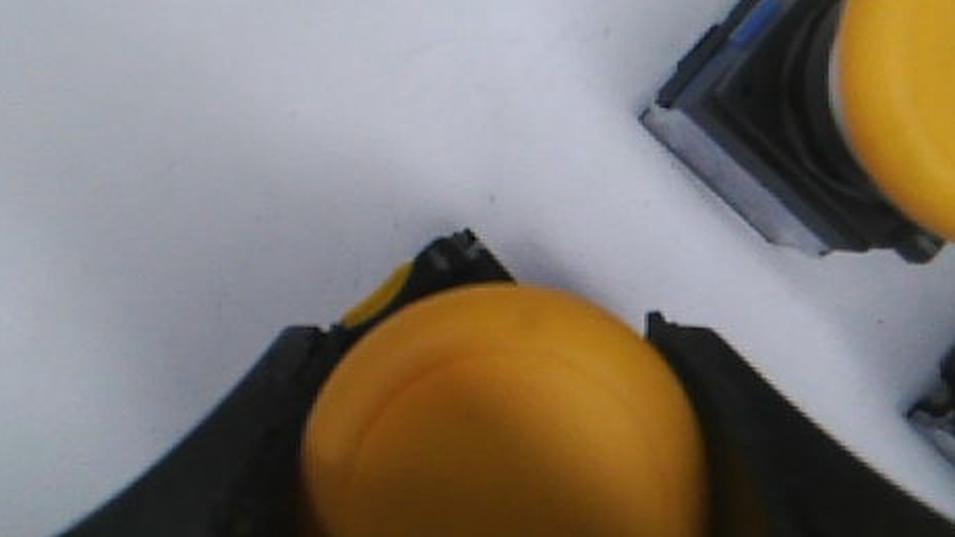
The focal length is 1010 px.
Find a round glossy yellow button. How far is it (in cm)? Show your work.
Location: (508, 467)
Edge pixels: (303, 494), (705, 494)
Size in pixels = 705 − 303 = 402 px
True size ≈ 3.8 cm
Distance = focal length × true size ÷ size in pixels = 1010 × 3.8 ÷ 402 = 9.5 cm
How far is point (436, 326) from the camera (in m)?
0.096
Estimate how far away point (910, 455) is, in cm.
17.6
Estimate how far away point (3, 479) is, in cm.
16.0
